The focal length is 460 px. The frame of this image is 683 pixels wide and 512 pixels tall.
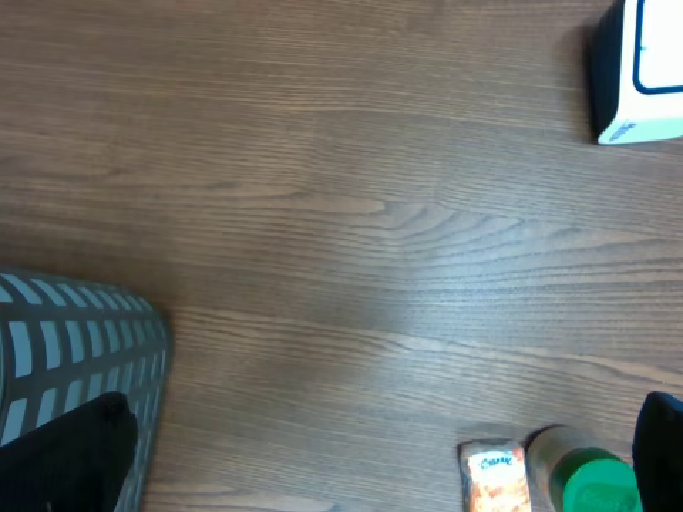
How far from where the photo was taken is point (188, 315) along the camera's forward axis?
449 millimetres

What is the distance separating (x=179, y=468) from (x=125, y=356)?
6.61 inches

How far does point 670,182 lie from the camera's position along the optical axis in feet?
1.403

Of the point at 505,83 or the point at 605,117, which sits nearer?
the point at 605,117

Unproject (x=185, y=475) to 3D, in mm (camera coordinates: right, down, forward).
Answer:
(-146, 207, 438)

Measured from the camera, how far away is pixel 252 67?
46.4 centimetres

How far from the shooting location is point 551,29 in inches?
17.58

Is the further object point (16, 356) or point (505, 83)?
point (505, 83)

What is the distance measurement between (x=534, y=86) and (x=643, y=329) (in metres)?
0.255

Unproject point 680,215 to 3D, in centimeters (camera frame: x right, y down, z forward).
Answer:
(32.4, -3.9, 42.5)

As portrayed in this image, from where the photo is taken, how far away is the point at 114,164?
465 millimetres

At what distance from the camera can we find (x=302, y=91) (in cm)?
45.8

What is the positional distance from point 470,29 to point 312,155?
0.661ft

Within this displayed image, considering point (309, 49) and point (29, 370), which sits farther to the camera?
point (309, 49)

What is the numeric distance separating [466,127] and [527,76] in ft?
0.262

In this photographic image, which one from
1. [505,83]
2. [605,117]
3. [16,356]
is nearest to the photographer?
[16,356]

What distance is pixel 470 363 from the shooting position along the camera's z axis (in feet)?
1.403

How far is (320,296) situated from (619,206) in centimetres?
29.8

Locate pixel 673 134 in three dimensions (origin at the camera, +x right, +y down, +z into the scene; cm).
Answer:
(30.9, -11.3, 41.4)

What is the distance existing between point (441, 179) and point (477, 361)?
6.92 inches

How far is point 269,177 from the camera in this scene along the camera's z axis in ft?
1.489

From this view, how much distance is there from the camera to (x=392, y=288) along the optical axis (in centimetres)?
43.8

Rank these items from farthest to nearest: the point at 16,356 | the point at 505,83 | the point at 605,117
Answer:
the point at 505,83
the point at 605,117
the point at 16,356
